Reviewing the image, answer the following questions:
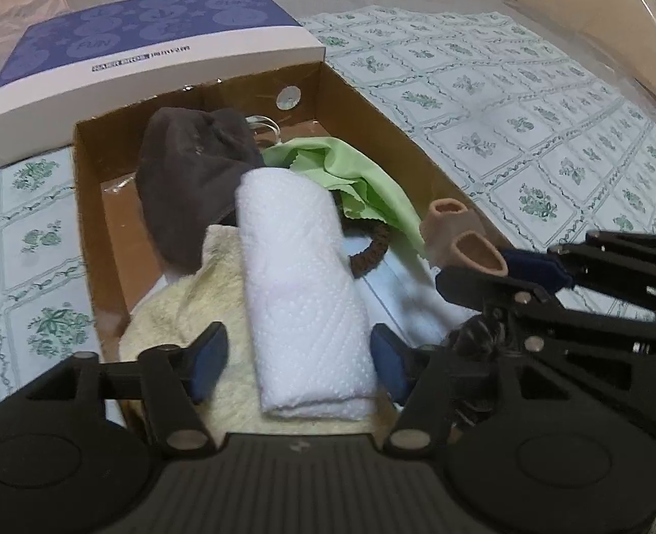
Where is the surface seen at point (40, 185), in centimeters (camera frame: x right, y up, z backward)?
(-25.1, 6.7, -25.7)

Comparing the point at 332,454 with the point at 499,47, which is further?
the point at 499,47

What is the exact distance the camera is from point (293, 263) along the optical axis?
0.15 m

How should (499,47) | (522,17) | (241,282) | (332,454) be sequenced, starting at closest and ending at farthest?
(332,454) → (241,282) → (499,47) → (522,17)

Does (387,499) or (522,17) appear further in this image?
(522,17)

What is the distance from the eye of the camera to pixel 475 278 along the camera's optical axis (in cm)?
16.3

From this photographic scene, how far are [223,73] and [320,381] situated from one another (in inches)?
11.49

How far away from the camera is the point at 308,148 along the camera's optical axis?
267 mm

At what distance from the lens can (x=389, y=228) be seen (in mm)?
262

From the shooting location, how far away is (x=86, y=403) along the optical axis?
0.07 metres

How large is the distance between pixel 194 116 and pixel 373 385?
195mm

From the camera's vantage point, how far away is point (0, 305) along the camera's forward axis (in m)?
0.19

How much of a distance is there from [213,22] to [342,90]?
0.19 metres

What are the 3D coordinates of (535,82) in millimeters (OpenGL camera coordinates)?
(351, 294, -508)

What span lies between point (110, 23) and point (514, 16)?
3.405 feet

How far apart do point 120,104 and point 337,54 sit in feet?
0.92

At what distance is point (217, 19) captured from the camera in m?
0.34

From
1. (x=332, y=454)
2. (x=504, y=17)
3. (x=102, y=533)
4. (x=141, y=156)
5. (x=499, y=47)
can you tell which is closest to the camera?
(x=102, y=533)

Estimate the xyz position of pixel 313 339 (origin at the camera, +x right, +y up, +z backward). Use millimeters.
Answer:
(-5, -26, -135)

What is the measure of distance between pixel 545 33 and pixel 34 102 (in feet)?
3.81

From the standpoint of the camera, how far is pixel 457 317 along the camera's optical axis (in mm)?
241

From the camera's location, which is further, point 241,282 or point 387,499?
point 241,282

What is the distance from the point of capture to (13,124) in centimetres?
23.8
